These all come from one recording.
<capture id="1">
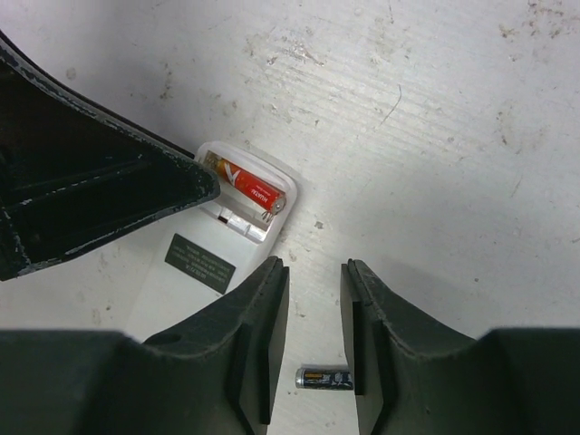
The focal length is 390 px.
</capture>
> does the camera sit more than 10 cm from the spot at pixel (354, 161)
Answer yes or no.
yes
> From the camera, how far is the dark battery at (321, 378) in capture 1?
20.4 cm
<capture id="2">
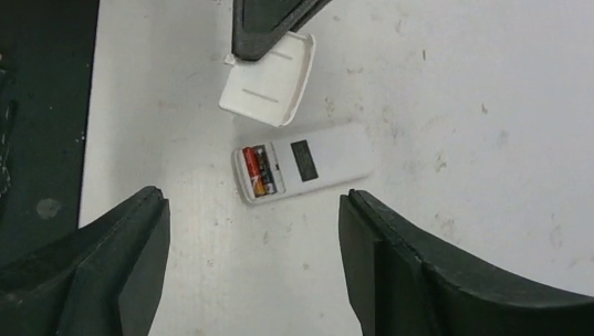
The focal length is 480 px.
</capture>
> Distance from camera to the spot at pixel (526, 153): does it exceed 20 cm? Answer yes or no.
yes
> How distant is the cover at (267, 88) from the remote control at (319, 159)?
22.8 cm
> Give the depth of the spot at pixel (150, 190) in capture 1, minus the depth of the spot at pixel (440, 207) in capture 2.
-33.7 cm
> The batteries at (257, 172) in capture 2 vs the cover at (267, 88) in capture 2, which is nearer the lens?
the cover
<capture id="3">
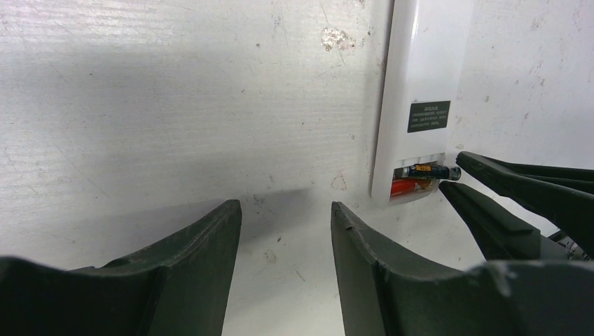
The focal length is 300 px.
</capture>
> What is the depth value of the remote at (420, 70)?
16.6 cm
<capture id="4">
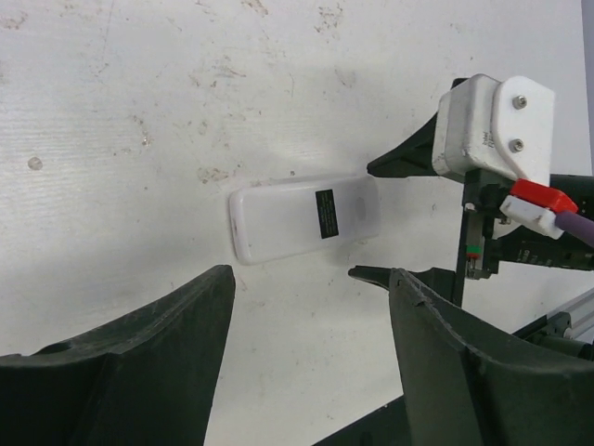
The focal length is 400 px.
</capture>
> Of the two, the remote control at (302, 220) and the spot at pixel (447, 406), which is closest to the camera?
the spot at pixel (447, 406)
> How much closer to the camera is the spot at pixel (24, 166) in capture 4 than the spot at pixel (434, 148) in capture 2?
28.9 cm
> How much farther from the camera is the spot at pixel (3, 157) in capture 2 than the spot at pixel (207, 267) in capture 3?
26.7 cm
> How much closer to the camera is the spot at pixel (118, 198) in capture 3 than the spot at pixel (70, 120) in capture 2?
26.3 cm
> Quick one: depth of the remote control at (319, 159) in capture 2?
44.4 cm
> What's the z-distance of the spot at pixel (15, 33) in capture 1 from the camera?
24.1 cm
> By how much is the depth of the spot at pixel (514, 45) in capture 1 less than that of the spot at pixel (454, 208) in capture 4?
26.2 cm
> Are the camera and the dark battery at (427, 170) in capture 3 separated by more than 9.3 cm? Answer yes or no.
yes
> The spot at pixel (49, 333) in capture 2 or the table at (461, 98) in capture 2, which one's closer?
the spot at pixel (49, 333) in capture 2
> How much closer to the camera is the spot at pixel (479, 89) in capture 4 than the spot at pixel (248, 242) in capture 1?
3.5 cm
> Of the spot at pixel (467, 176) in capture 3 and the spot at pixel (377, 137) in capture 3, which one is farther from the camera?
the spot at pixel (467, 176) in capture 3
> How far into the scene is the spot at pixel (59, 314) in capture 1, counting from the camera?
26.0 cm
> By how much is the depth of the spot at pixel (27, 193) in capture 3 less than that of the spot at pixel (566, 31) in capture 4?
46.7 cm
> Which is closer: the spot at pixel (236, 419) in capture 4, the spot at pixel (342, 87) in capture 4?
the spot at pixel (236, 419) in capture 4
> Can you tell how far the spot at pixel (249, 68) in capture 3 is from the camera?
13.6 cm
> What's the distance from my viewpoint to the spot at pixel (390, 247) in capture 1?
19.4 cm
